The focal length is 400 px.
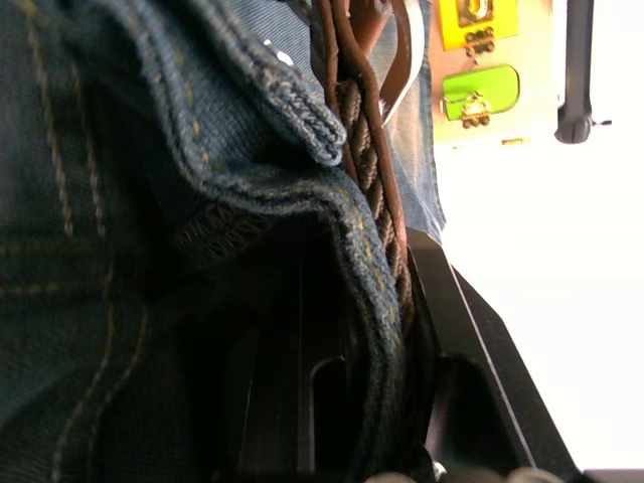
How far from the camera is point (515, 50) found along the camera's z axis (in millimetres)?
522

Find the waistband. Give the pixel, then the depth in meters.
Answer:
(303, 112), 0.057 meters

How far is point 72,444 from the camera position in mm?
67

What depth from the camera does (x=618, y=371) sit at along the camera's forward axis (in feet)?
1.936

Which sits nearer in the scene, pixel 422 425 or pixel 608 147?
pixel 422 425

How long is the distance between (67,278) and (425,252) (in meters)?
0.065

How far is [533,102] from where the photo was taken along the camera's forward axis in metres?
0.521

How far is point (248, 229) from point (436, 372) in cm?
3.9

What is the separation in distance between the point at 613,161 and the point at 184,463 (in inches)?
28.31

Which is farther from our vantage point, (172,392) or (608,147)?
(608,147)

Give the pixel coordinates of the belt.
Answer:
[367, 151]

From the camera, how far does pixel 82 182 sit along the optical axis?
7.2cm

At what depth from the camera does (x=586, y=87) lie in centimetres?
58.3

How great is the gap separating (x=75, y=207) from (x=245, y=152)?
36 millimetres

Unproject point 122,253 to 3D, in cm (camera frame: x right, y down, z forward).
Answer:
(-3.9, 0.4, 7.7)

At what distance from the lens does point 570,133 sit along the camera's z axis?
60.7cm

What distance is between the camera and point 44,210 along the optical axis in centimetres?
7.0

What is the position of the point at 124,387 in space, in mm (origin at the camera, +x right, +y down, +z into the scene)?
(-37, 29, 74)
